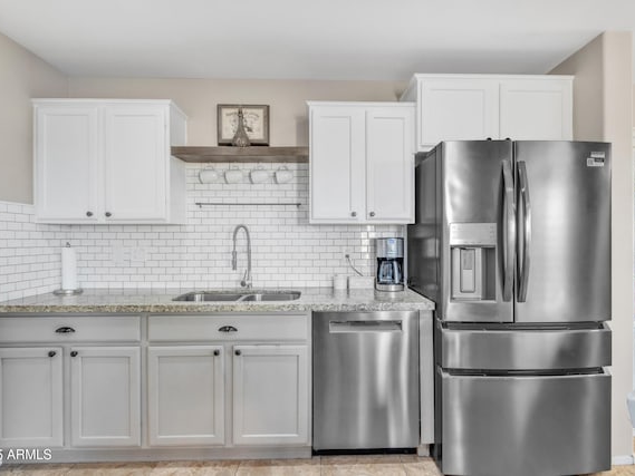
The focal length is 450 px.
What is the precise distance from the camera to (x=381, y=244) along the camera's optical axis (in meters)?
3.11

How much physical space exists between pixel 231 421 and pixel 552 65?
3.21 m

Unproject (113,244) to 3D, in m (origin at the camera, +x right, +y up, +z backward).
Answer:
(-1.53, -0.05, -3.44)

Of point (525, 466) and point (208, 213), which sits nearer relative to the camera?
point (525, 466)

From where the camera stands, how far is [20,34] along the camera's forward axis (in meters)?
2.76

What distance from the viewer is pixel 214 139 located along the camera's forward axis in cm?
347

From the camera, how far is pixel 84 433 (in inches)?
105

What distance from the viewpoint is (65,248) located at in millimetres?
3241

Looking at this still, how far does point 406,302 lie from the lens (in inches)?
104

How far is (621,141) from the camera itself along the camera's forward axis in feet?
8.75

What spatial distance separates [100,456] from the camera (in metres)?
2.72

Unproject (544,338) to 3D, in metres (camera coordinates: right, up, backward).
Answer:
(1.24, -0.55, -2.45)

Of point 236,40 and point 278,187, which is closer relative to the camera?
point 236,40

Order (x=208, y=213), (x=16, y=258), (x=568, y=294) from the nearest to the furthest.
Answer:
(x=568, y=294), (x=16, y=258), (x=208, y=213)

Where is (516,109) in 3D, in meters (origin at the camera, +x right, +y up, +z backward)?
(1.32, 0.85, -2.97)

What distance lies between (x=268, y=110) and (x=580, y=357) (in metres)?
2.63

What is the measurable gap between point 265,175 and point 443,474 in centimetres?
223

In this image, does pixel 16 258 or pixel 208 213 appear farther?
pixel 208 213

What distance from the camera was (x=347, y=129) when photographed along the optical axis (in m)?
3.06

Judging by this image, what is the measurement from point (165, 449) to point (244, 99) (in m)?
2.46

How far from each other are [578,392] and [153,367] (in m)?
2.40

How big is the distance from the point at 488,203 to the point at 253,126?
1840 millimetres

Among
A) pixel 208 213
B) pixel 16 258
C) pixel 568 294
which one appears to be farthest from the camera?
pixel 208 213
